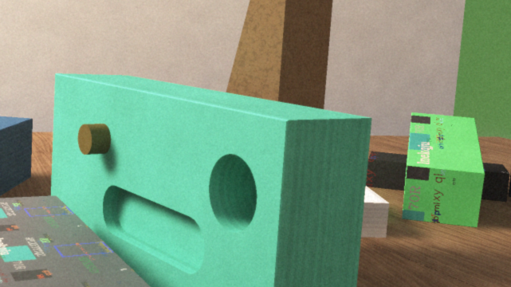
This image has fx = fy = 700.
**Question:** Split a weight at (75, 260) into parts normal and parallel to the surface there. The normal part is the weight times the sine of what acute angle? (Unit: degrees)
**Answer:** Approx. 90°.

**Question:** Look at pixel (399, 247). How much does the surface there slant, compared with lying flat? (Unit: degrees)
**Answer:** Approx. 0°.

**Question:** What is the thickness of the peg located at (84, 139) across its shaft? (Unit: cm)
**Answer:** Approx. 1.3 cm.

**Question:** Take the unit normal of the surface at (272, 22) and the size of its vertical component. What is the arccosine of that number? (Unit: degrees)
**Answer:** Approx. 90°.

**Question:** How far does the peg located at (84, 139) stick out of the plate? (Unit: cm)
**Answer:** Approx. 0.9 cm.

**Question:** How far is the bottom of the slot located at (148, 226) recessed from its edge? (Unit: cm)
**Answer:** Approx. 0.7 cm.

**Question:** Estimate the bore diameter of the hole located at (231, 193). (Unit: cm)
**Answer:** Approx. 2.7 cm.

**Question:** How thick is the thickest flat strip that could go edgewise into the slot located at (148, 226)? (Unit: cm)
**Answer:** Approx. 2.2 cm.

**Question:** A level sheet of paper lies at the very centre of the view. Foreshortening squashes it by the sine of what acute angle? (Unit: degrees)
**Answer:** Approx. 9°.

